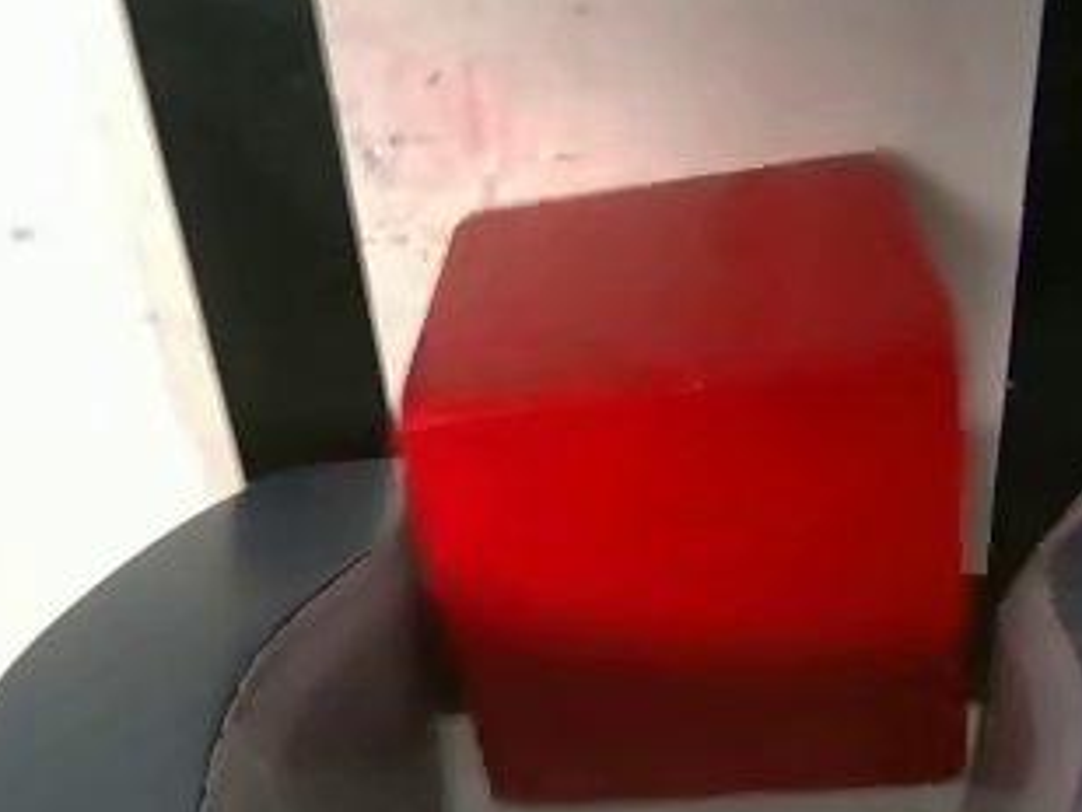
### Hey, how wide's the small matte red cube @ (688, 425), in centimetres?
~4 cm

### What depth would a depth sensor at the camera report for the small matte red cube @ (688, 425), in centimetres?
~9 cm

